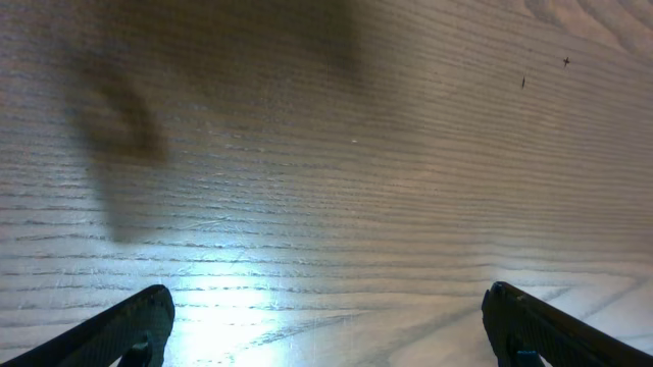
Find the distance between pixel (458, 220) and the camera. 20.4 cm.
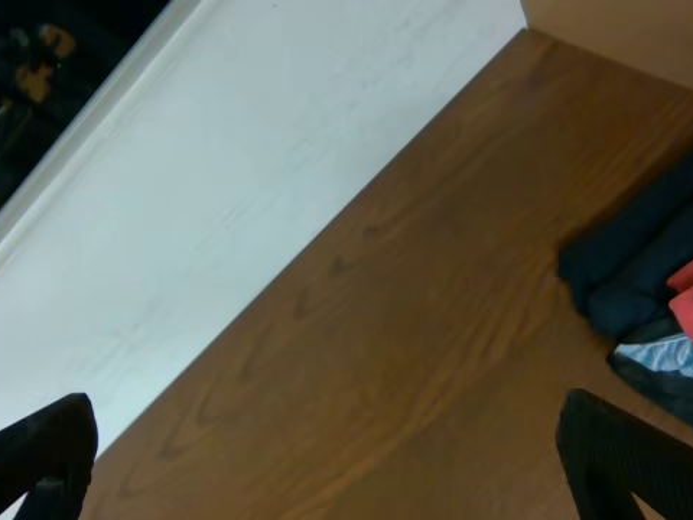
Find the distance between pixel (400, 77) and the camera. 67.6 cm.
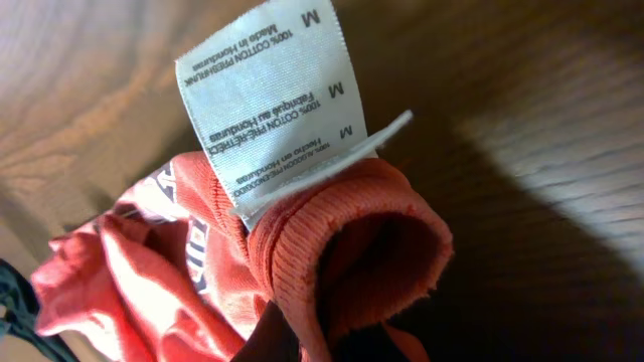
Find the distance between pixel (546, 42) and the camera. 7.9 cm.
